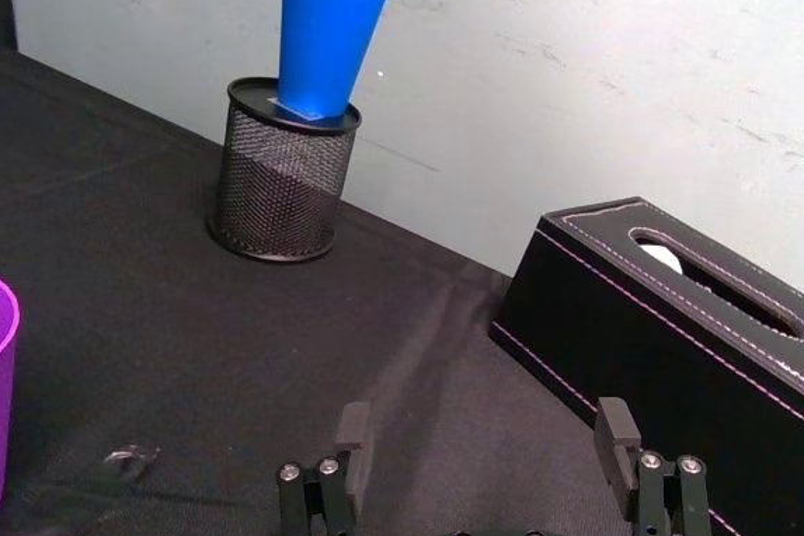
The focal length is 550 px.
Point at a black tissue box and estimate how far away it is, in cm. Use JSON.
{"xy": [740, 373], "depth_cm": 25.5}
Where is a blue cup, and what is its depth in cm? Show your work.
Location: (330, 7)
Edge pixels: (281, 31), (362, 58)
Size in pixels = √((362 - 281)² + (58 - 31)²) = 85 px
True size ≈ 5.0 cm
Distance = focal length × true size / size in pixels = 550 × 5.0 / 85 = 32.4 cm
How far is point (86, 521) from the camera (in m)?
0.194
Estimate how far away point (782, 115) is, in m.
0.555
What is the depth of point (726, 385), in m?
0.261
